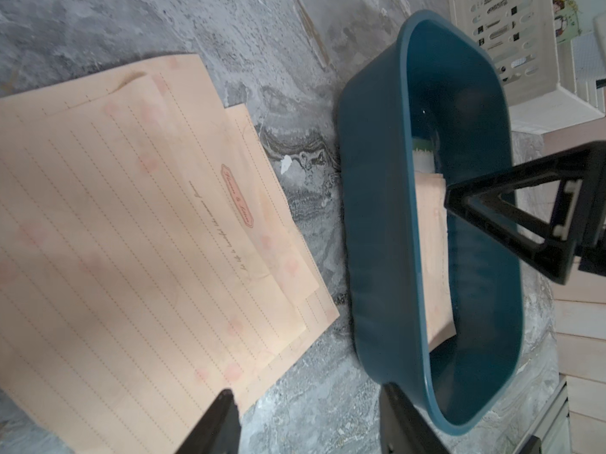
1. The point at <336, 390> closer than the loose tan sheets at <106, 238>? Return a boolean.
False
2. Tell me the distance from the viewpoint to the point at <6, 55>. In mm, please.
111
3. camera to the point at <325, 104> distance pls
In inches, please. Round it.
8
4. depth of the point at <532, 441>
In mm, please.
409
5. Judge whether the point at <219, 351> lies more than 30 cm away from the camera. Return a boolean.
False
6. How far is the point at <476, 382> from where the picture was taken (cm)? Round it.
21
